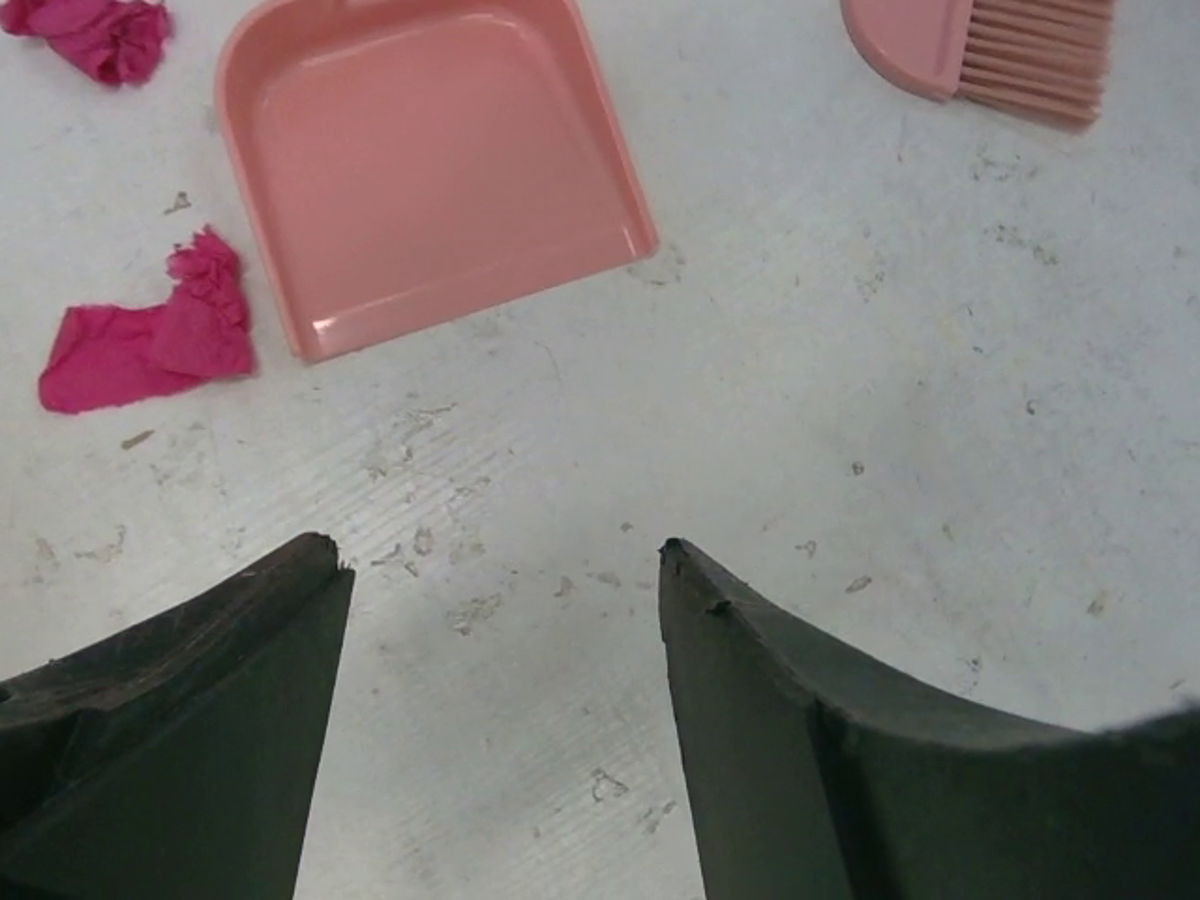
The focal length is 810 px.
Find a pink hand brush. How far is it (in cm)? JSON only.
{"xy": [1011, 55], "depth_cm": 33.8}
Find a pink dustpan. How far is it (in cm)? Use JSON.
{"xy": [443, 195], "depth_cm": 31.6}
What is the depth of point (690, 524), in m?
0.31
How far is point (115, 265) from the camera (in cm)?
30.7
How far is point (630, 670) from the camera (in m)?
0.30
